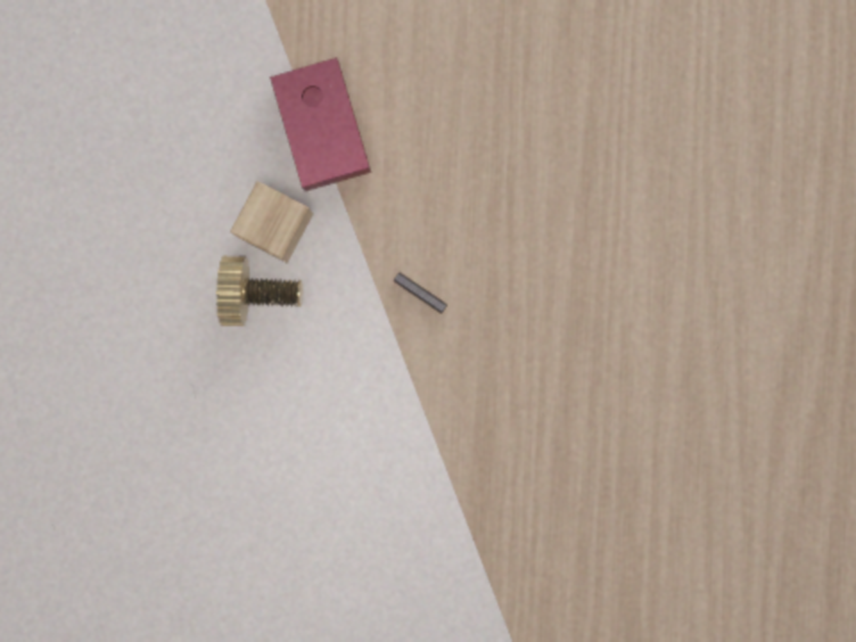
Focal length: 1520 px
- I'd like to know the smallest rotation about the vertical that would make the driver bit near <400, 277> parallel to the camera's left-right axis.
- ~34 deg.
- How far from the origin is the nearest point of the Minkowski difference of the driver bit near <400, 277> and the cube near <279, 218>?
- ~5.6 cm.
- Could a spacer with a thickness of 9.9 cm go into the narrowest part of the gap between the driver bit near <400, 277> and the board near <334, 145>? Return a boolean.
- False
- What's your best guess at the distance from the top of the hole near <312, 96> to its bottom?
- ~0.6 cm.
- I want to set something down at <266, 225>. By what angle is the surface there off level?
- ~0 deg.
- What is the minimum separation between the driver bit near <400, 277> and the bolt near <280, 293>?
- ~5.0 cm.
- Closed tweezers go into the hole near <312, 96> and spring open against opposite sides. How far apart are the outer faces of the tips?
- ~1.2 cm.
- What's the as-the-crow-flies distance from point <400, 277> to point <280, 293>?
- ~6.8 cm.
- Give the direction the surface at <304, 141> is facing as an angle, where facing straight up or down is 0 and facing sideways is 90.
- ~0 deg.
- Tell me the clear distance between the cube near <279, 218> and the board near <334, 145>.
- ~0.9 cm.
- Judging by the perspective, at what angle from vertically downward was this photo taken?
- ~3 deg.
